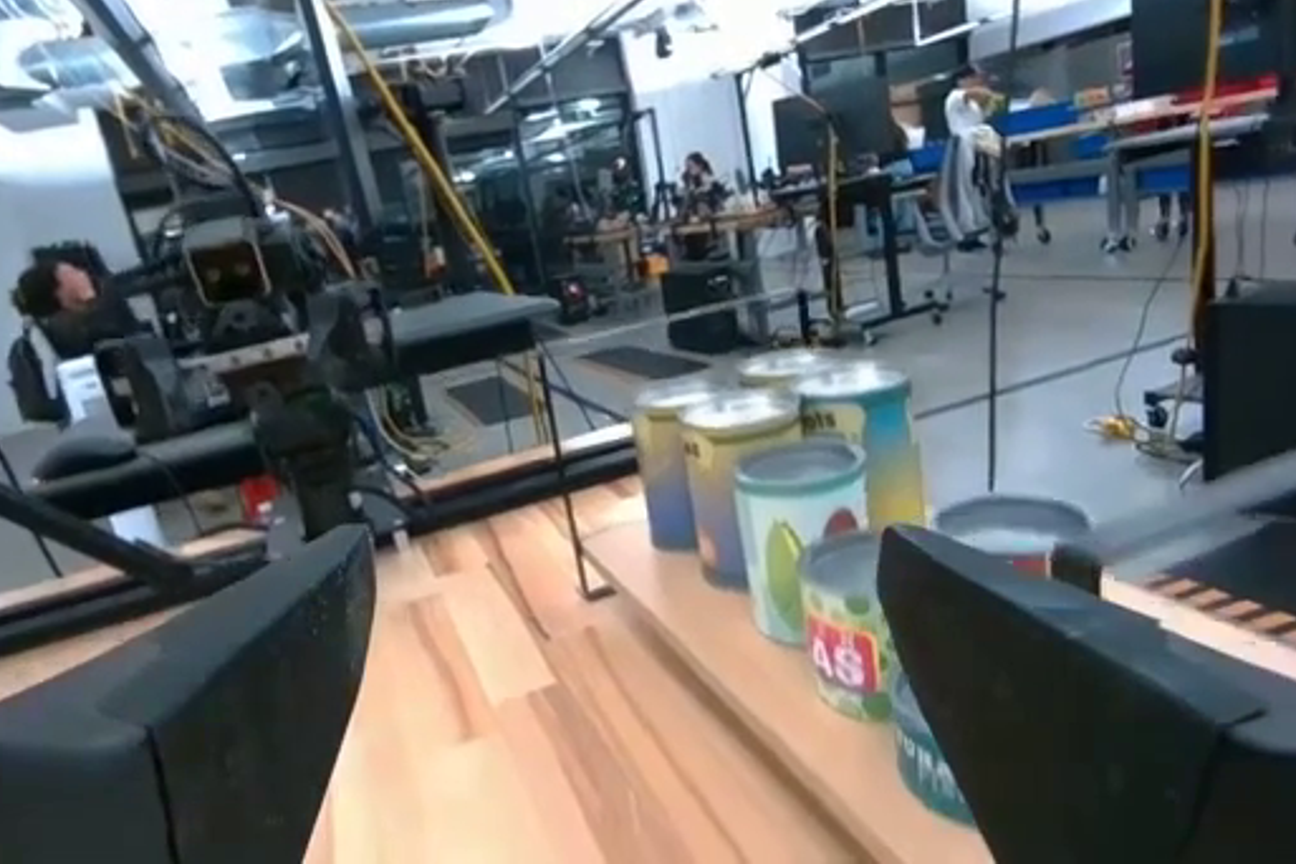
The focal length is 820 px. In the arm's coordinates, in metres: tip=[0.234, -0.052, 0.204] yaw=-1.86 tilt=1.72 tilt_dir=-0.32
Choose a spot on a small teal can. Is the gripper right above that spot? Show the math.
Small teal can: pixel (918, 779)
Where the gripper would land: below the image
Offset right in the image ≈ 0.087 m
Offset up in the image ≈ 0.150 m
Image right, in the arm's axes = (cos(yaw), sin(yaw)) = (cos(-1.86), sin(-1.86)) = (-0.285, -0.958)
Image up, in the arm's axes = (-sin(yaw), cos(yaw)) = (0.958, -0.285)
Move = offset right * image right + offset up * image up = 0.087 * (-0.285, -0.958) + 0.150 * (0.958, -0.285) = (0.119, -0.126) m
Target = tip + move = (0.234, -0.052) + (0.119, -0.126) = (0.353, -0.178) m
Length of the move = sqrt(0.119^2 + (-0.126)^2) = 0.173 m
Lined up (within 0.02 m)? 0.173 >= 0.02, so no
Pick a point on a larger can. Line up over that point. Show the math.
Larger can: pixel (665, 397)
Where the gripper would land: below the image
Offset right in the image ≈ 0.044 m
Offset up in the image ≈ 0.400 m
Image right, in the arm's axes = (cos(yaw), sin(yaw)) = (cos(-1.86), sin(-1.86)) = (-0.285, -0.958)
Image up, in the arm's axes = (-sin(yaw), cos(yaw)) = (0.958, -0.285)
Move = offset right * image right + offset up * image up = 0.044 * (-0.285, -0.958) + 0.400 * (0.958, -0.285) = (0.371, -0.156) m
Target = tip + move = (0.234, -0.052) + (0.371, -0.156) = (0.605, -0.208) m
Length of the move = sqrt(0.371^2 + (-0.156)^2) = 0.402 m
Lined up before moving (within 0.02 m)? 0.402 >= 0.02, so no
